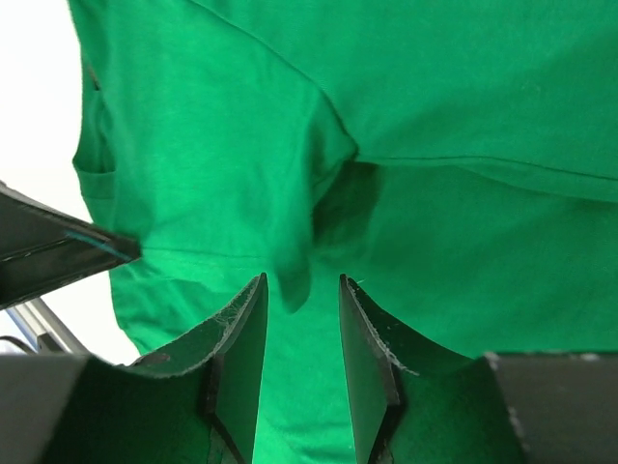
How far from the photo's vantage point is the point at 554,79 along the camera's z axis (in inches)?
4.02

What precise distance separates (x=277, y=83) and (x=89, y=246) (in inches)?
6.06

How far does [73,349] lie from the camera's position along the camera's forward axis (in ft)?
1.31

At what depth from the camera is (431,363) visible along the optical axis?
6.8cm

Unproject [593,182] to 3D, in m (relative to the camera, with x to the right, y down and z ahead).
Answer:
(0.079, -0.014, 0.103)

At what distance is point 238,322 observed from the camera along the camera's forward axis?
0.10 m

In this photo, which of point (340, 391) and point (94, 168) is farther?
point (94, 168)

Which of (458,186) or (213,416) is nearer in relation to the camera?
(213,416)

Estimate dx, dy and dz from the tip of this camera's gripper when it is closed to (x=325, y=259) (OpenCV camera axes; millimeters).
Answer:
(10, -9, 20)

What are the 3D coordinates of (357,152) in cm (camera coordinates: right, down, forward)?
(1.9, -3.0, 14.1)

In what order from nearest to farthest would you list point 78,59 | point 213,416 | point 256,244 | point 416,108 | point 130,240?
point 213,416 < point 416,108 < point 256,244 < point 130,240 < point 78,59

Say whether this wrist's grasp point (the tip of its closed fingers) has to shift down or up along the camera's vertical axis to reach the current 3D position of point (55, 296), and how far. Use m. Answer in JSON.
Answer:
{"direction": "down", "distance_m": 0.047}

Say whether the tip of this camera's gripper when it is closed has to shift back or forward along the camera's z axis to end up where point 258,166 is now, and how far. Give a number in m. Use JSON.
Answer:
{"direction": "forward", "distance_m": 0.022}

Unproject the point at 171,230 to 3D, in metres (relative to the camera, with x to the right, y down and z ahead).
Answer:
(-0.078, -0.001, 0.215)

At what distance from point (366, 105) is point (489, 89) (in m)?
0.04

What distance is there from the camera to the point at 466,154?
120 mm

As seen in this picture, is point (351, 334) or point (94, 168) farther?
point (94, 168)

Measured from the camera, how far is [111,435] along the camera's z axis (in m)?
0.04

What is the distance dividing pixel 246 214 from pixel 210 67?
0.233 ft

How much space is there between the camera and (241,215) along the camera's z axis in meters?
0.18

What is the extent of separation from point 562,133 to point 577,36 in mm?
25

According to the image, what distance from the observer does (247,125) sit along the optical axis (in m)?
0.17

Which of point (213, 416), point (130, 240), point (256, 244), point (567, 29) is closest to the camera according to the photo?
point (213, 416)

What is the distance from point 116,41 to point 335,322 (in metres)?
0.20

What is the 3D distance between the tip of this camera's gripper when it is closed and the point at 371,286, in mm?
30

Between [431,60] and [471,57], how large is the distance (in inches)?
0.49

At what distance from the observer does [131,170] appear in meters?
0.23
